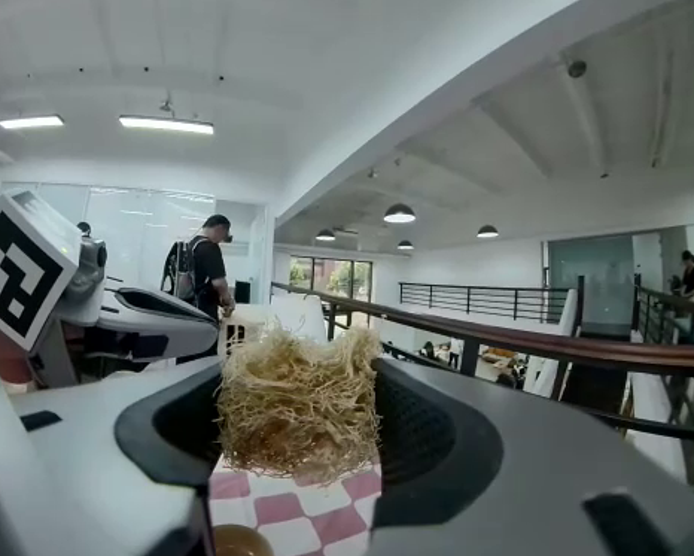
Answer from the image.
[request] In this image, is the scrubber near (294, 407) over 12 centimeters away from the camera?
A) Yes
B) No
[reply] B
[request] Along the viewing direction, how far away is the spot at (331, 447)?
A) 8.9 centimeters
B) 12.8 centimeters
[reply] A
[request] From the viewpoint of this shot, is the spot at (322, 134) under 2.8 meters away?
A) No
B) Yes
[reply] B
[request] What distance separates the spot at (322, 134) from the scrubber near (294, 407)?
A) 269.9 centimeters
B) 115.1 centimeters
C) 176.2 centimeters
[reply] A
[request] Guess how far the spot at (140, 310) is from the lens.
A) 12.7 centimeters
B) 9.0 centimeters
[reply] A
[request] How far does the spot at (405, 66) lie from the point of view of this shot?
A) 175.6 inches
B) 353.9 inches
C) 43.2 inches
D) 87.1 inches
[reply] C
